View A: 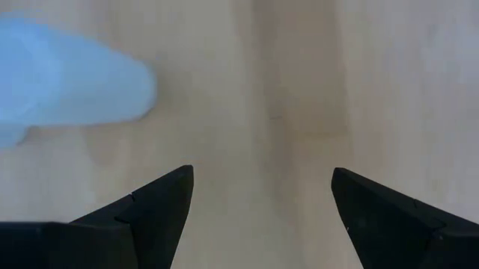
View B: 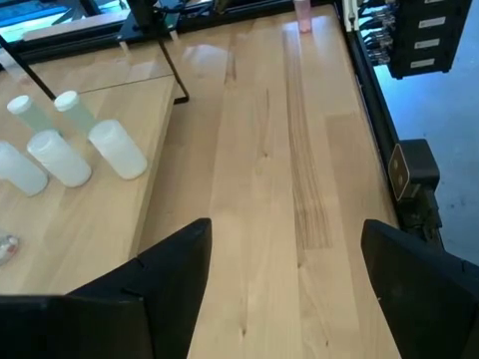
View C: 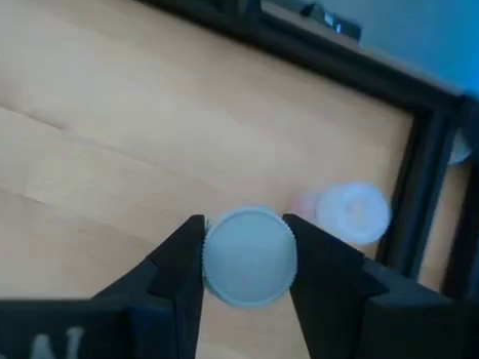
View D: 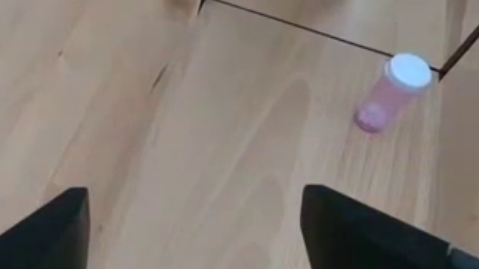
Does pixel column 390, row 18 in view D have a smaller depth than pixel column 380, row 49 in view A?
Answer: no
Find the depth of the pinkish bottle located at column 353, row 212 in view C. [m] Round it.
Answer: approximately 0.17 m
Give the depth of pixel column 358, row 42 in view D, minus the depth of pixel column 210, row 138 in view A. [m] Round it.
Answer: 0.36 m
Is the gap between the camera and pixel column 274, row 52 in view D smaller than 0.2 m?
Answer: no
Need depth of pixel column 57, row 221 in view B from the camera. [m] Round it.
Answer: approximately 0.35 m
